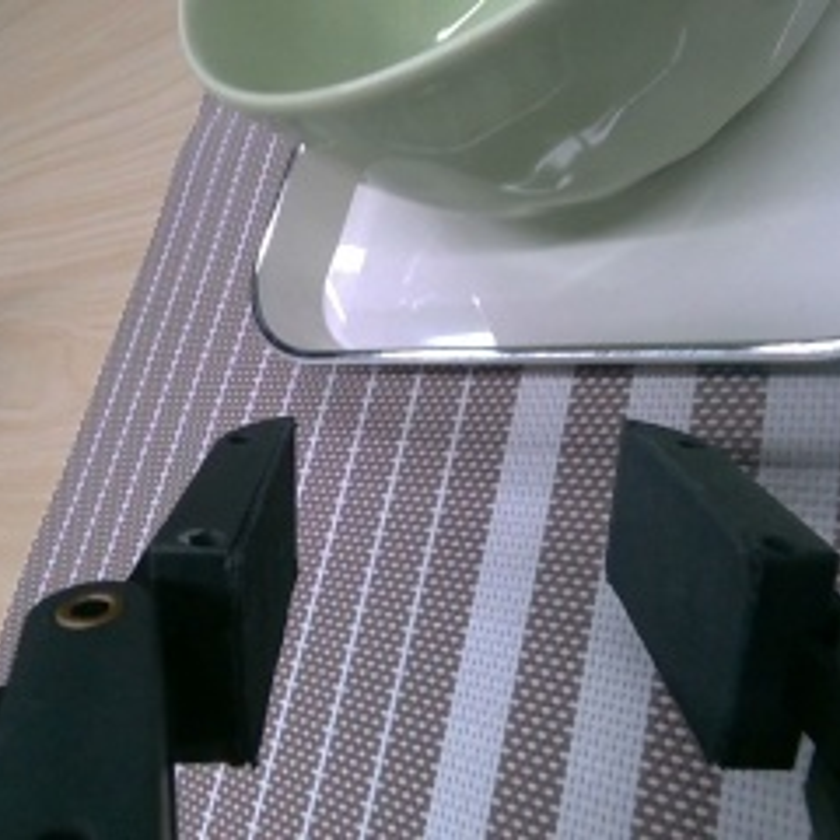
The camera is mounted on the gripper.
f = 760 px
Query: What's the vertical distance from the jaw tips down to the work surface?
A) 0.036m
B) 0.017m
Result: A)
